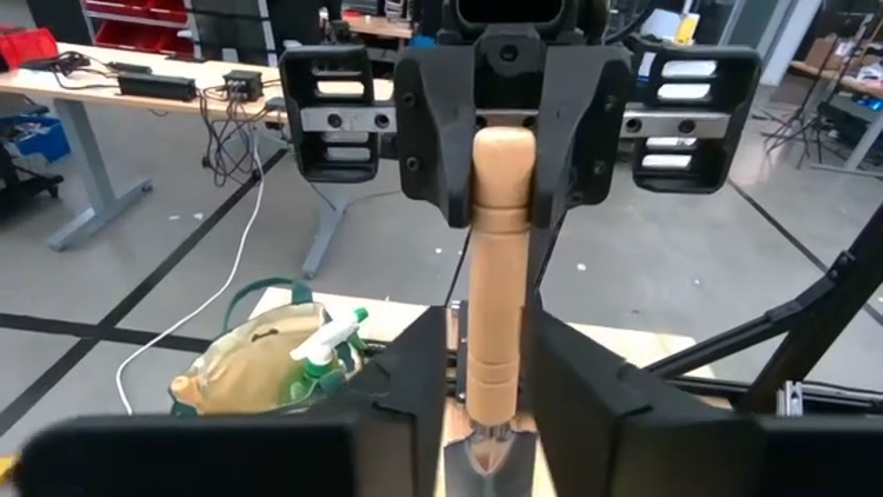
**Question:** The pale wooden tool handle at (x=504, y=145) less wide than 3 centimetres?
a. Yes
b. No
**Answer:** a

